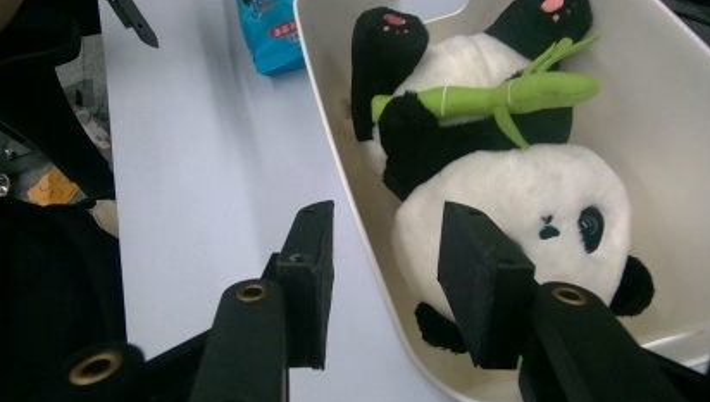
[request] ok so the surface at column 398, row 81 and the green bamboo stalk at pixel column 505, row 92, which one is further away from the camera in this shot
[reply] The surface at column 398, row 81.
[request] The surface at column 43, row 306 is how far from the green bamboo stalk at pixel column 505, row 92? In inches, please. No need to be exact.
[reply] Roughly 17 in.
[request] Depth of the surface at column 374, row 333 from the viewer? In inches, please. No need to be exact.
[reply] Roughly 11 in.
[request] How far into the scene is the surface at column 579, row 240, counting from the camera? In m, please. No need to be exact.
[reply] Roughly 0.19 m.
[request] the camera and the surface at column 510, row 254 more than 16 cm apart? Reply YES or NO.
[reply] NO.
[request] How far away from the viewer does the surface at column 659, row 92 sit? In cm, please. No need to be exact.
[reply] Roughly 21 cm.
